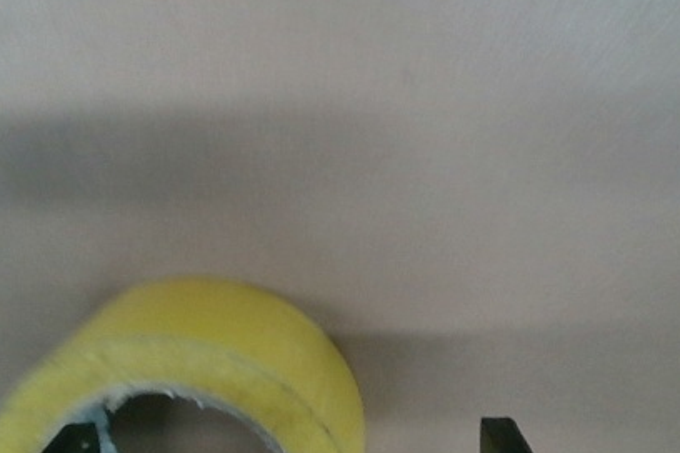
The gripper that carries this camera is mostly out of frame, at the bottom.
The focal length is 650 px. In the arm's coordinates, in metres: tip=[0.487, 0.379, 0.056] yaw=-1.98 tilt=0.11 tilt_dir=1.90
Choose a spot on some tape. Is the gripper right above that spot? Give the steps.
Tape: at (217, 343)
Where the gripper would land: (292, 429)
Error right in the image ≈ -0.020 m
Error up in the image ≈ 0.021 m
Image right, in the arm's axes = (cos(yaw), sin(yaw)) = (cos(-1.98), sin(-1.98)) = (-0.398, -0.917)
Image up, in the arm's axes = (-sin(yaw), cos(yaw)) = (0.917, -0.398)
Move = error right · image right + error up · image up = -0.020 · (-0.398, -0.917) + 0.021 · (0.917, -0.398) = (0.027, 0.010) m
Target = tip + move = (0.487, 0.379) + (0.027, 0.010) = (0.514, 0.389) m
Length of the move = √(0.027² + 0.010²) = 0.029 m
Lined up (within 0.02 m)? 0.029 ≥ 0.02, so no
